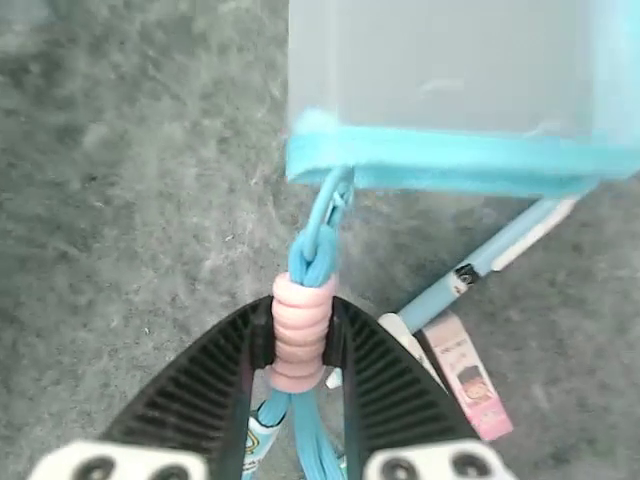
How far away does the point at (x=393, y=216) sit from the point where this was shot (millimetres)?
195 millimetres

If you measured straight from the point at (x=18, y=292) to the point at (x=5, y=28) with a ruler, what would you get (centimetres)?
10.4 centimetres

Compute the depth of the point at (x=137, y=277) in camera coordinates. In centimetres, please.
18.9 centimetres

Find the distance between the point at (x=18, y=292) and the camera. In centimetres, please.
18.6 centimetres

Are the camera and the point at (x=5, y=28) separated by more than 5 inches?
yes

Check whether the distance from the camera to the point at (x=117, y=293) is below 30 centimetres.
yes

